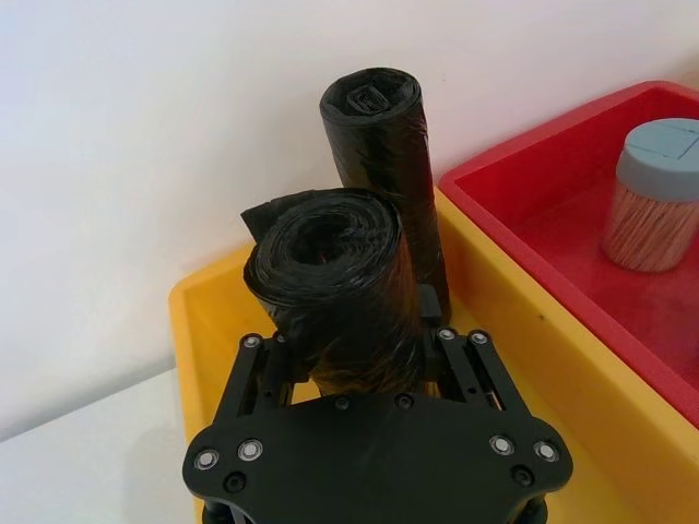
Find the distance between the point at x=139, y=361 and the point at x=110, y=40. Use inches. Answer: Around 8.4 inches
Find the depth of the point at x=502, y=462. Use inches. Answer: Around 3.8 inches
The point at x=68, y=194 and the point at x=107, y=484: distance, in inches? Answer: Around 6.9 inches
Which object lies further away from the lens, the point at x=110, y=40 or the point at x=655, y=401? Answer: The point at x=110, y=40
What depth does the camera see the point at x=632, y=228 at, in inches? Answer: Around 10.1 inches
